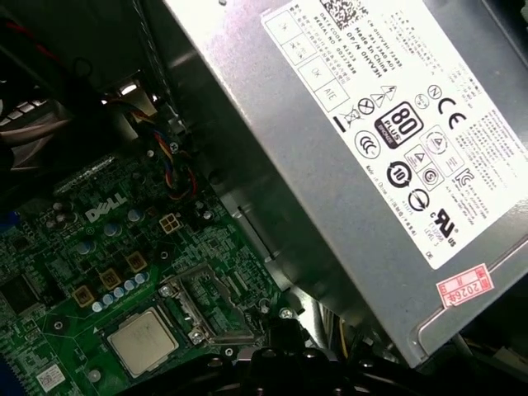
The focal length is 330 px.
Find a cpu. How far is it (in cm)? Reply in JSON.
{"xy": [142, 340], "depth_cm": 19.9}
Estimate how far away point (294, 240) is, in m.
0.119
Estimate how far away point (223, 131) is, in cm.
11.6
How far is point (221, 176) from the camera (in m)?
0.214
